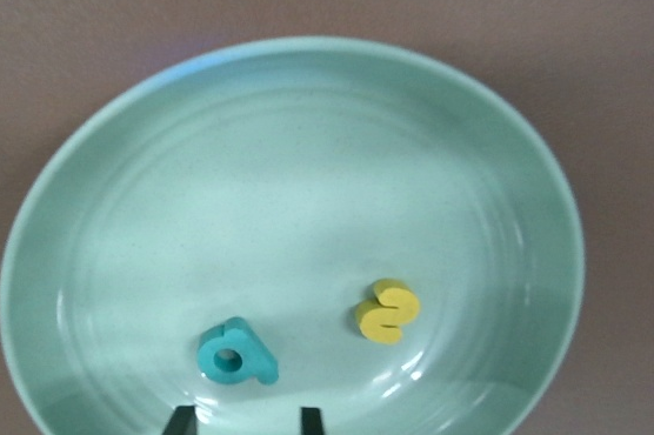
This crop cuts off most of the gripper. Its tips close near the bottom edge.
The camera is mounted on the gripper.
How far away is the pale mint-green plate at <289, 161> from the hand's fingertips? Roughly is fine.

Looks like 10 cm.

